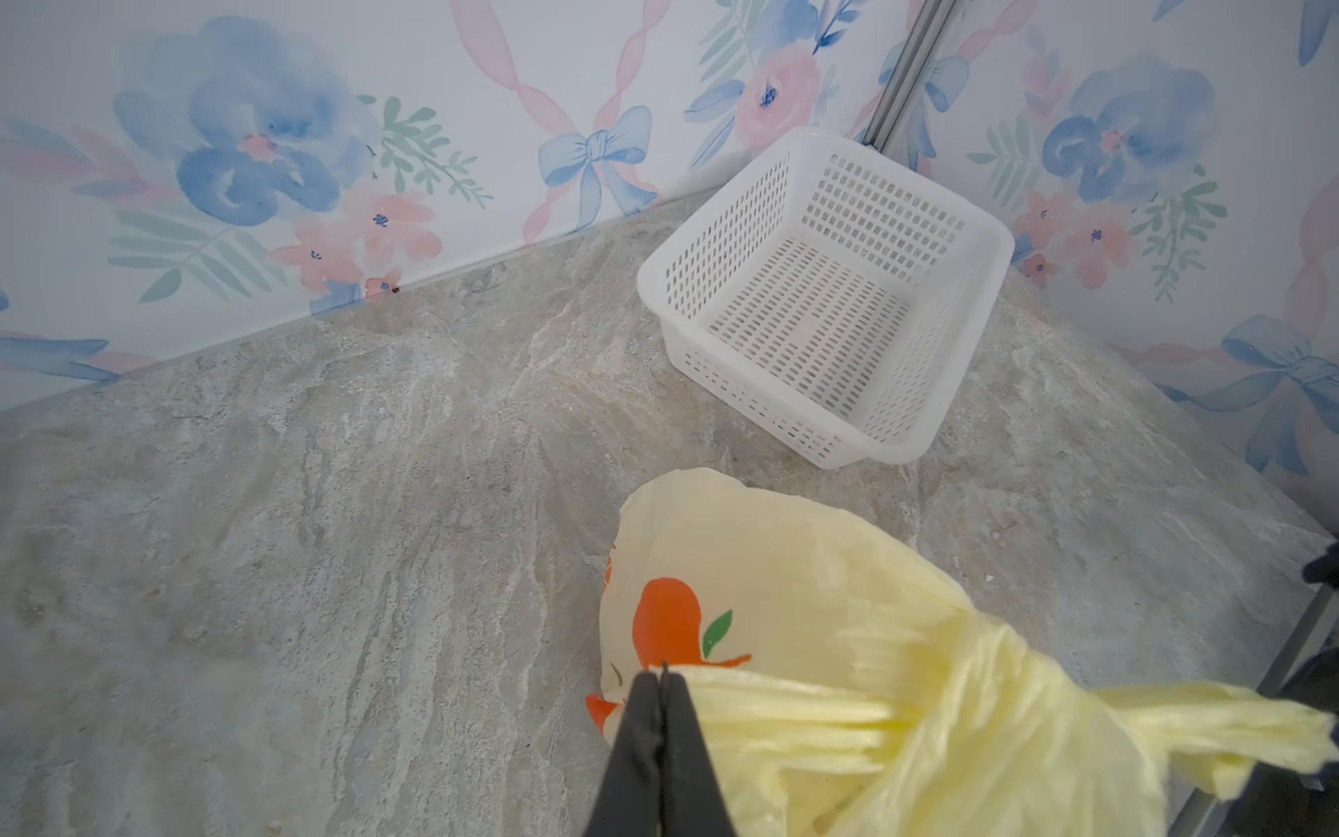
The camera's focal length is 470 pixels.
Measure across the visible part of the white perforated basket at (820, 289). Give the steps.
Physical size ~ 26.8 cm
Edge pixels: (685, 222), (965, 371)
Apparent size = sqrt((965 - 685)**2 + (371 - 222)**2) = 317 px
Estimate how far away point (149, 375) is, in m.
0.411
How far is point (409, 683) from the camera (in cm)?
32.5
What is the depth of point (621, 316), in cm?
50.9
